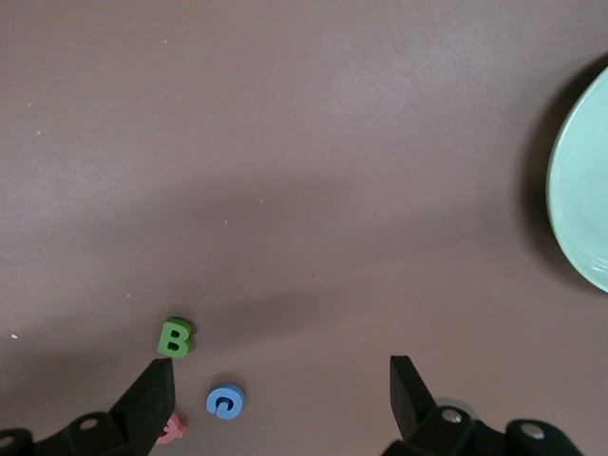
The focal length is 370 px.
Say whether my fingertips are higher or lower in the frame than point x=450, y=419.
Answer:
Higher.
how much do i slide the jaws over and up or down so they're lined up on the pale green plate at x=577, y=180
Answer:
Right by 216 mm, then up by 84 mm.
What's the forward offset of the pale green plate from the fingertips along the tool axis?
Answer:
119 mm.
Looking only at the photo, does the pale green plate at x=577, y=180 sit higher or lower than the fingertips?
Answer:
Higher.
